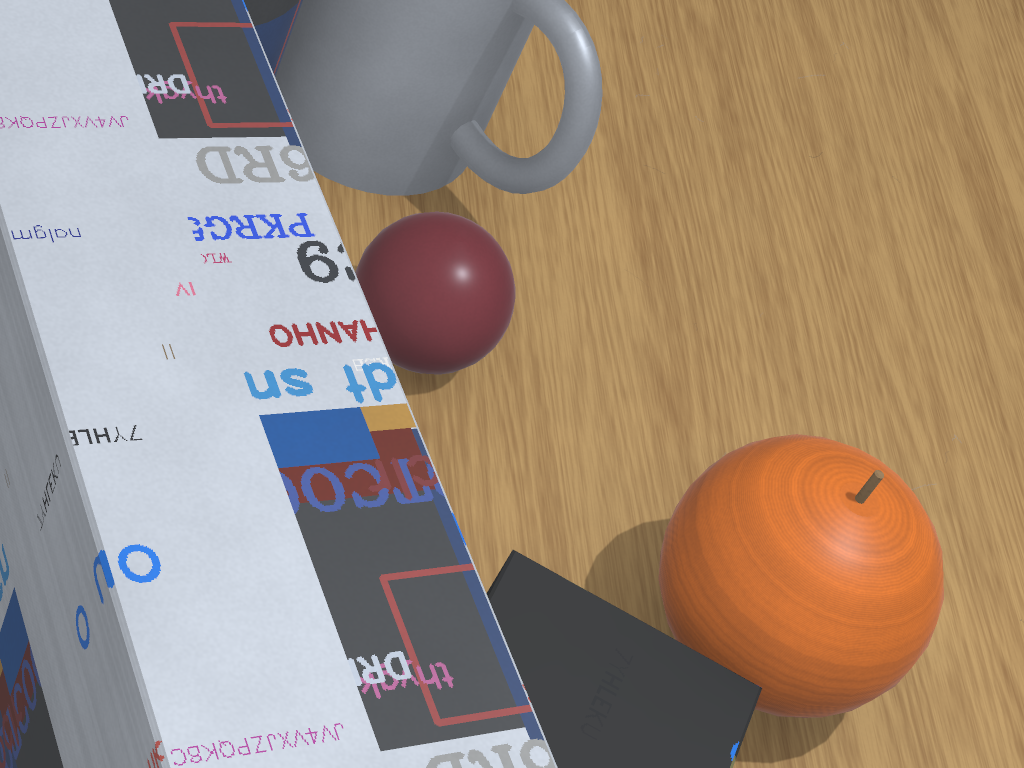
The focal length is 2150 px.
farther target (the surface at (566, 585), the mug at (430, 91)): The mug at (430, 91)
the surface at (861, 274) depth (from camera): 26 in
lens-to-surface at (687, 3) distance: 29 in
